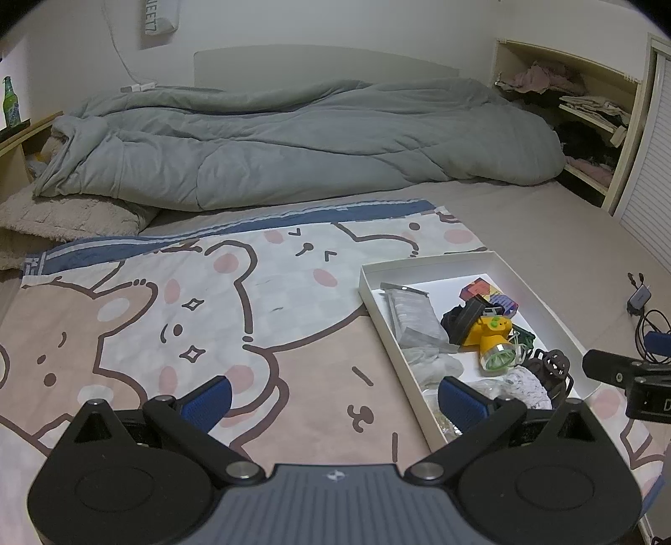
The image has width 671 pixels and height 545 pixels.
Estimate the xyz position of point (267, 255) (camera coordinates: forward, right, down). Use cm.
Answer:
(53.3, -11.8, -8.9)

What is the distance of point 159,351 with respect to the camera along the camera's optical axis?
39.4cm

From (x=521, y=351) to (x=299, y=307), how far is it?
1.125ft

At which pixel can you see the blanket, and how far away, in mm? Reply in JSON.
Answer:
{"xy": [168, 319], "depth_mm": 434}

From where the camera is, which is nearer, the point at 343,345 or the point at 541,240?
the point at 343,345

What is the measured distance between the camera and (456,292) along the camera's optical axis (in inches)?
20.04

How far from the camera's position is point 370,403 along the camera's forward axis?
357mm

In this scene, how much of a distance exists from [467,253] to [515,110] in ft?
3.462

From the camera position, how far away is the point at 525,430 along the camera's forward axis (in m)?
0.081

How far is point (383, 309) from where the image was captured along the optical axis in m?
0.472

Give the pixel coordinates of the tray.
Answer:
(380,310)

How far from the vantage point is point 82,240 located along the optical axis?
18.95 inches

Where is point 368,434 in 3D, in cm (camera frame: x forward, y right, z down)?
(32.8, 3.8, 14.2)

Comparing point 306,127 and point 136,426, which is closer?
point 136,426

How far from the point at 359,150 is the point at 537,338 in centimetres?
62.4

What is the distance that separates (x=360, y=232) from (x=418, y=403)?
0.380 metres

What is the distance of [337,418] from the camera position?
13.42 inches

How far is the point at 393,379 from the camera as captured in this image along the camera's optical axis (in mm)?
385

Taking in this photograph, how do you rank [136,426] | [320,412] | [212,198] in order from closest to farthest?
1. [136,426]
2. [320,412]
3. [212,198]
